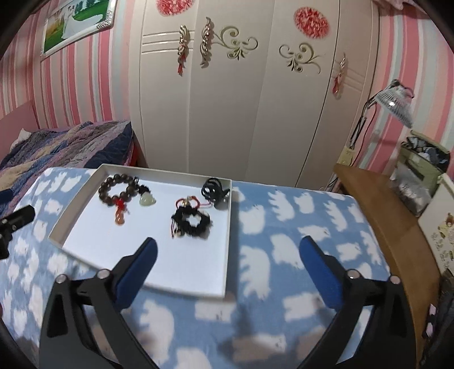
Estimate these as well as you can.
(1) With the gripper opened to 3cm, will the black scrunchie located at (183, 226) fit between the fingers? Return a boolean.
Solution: false
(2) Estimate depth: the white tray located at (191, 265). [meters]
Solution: around 0.246m
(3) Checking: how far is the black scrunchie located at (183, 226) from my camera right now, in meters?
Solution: around 0.281m
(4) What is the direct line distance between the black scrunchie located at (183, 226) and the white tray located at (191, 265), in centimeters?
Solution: around 6.9cm
